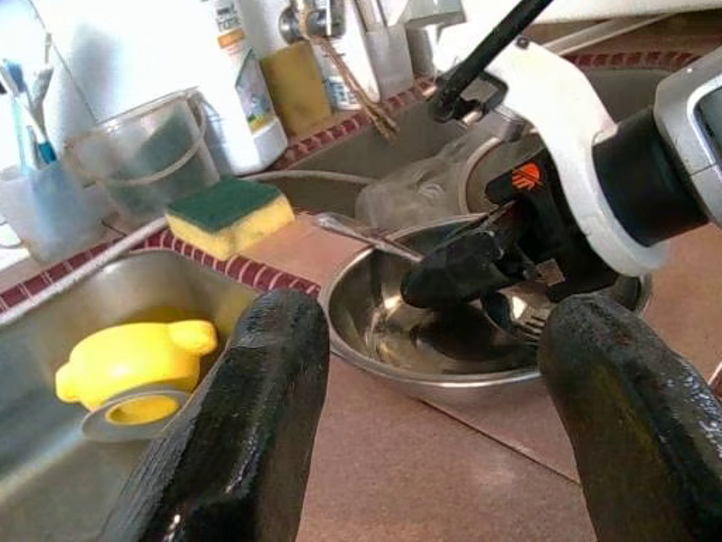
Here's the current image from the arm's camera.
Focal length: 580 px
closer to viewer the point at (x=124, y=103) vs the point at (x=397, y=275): point at (x=397, y=275)
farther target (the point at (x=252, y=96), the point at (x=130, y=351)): point at (x=252, y=96)
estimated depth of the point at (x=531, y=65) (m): 0.208
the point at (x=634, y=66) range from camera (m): 0.609
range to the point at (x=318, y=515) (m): 0.206
